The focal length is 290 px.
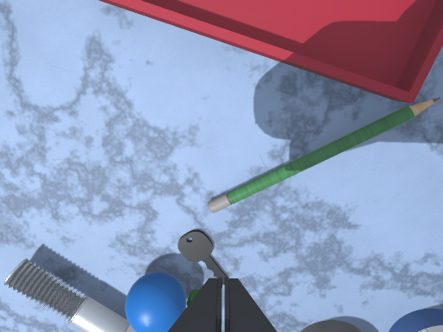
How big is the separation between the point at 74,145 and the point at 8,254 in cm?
10.2

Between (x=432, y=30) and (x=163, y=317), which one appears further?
(x=163, y=317)

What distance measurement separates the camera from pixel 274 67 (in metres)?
0.169

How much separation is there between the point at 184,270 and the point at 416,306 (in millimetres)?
169

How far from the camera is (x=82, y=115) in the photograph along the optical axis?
0.596ft

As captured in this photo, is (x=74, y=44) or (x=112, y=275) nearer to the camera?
(x=74, y=44)

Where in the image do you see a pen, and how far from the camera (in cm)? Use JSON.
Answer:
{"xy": [319, 155], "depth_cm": 17.4}

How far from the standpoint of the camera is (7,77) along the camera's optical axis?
0.177 metres

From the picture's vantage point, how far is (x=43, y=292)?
19.6 centimetres

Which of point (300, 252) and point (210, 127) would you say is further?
point (300, 252)

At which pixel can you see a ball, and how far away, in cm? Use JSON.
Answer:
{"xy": [155, 303], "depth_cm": 17.9}

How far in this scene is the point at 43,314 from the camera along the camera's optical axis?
0.229 m

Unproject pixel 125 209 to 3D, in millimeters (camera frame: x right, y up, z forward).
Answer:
(-65, -30, 199)

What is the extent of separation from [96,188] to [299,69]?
14.8 cm

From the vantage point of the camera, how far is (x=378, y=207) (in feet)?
0.626

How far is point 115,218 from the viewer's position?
202 mm

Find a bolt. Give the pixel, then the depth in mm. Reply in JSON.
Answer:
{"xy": [65, 300], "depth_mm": 200}

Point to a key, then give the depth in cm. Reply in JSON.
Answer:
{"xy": [200, 251], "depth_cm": 20.3}

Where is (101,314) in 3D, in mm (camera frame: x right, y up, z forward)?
(-83, -103, 204)

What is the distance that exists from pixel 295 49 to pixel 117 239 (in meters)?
0.168

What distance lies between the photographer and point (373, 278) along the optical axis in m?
0.207
